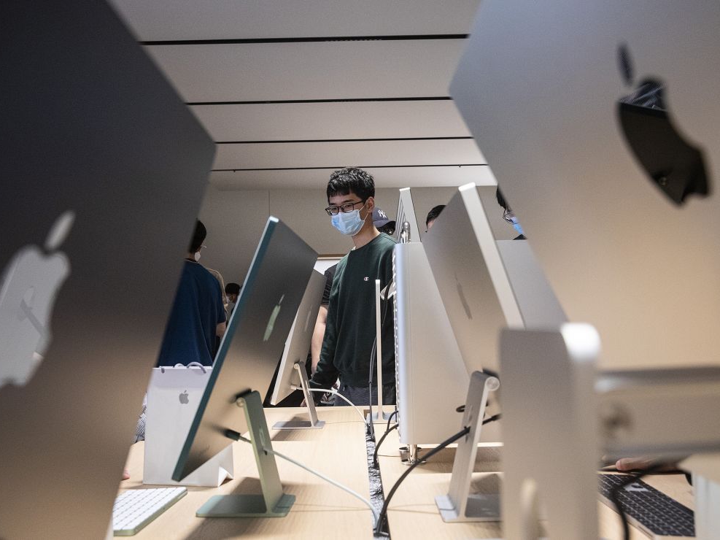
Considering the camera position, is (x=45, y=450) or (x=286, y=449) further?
(x=286, y=449)

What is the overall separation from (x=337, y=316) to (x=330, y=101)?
2383 millimetres

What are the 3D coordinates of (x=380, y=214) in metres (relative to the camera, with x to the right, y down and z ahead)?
(0.12, -0.34, 3.54)

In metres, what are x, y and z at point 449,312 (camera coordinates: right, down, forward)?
(0.18, 0.09, 1.18)

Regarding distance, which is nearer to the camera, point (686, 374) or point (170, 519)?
point (686, 374)

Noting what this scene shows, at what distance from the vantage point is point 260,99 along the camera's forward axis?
4024mm

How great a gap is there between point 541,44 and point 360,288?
1684 mm

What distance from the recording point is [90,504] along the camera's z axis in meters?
0.50

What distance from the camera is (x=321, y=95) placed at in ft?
13.1

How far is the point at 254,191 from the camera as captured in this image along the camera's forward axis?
6481mm

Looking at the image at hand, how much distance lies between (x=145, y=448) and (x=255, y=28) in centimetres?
259

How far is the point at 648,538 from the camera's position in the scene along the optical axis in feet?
2.55

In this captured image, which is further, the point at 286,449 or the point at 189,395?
the point at 286,449

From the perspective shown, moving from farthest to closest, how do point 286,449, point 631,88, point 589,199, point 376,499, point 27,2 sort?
point 286,449 → point 376,499 → point 589,199 → point 631,88 → point 27,2

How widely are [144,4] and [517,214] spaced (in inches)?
113

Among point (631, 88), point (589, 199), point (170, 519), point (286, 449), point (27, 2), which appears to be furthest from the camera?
point (286, 449)

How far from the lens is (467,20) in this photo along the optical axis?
3095 mm

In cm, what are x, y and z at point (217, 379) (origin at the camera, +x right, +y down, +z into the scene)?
(-20, 16, 83)

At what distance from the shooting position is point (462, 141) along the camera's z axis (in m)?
4.97

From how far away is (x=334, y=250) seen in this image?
6363 millimetres

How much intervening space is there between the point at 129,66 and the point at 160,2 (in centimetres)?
284

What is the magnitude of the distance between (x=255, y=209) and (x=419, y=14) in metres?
3.78

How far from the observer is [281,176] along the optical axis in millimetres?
5942
